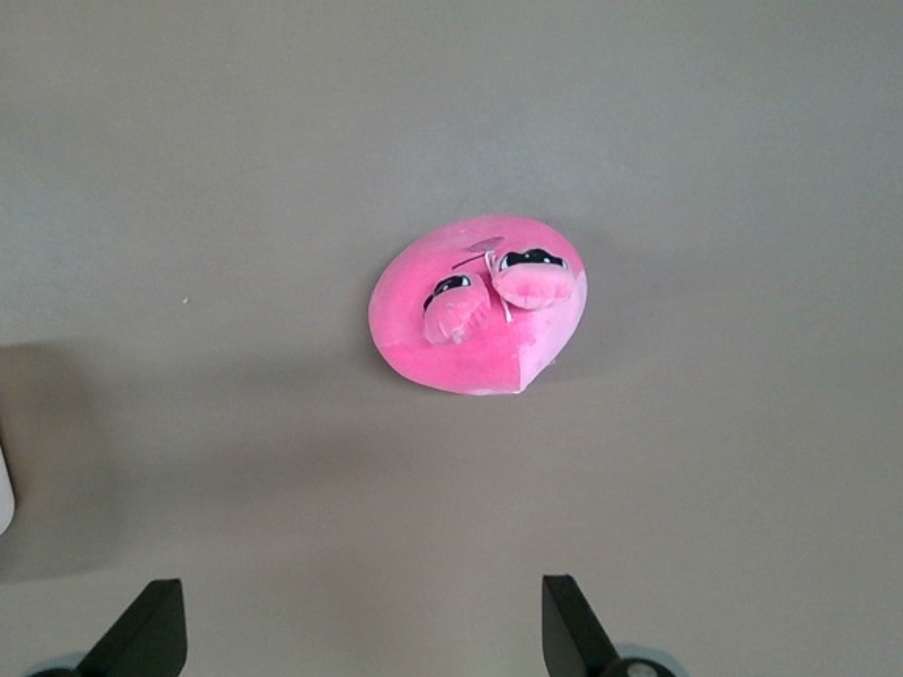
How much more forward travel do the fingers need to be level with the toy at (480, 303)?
253 millimeters
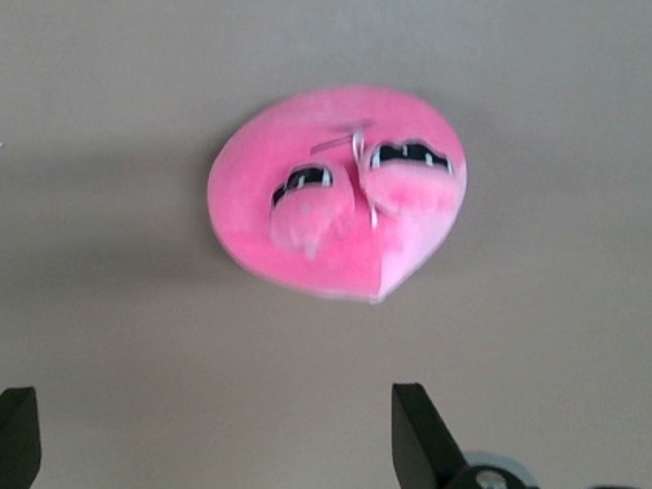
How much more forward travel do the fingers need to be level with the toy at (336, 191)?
168 millimeters
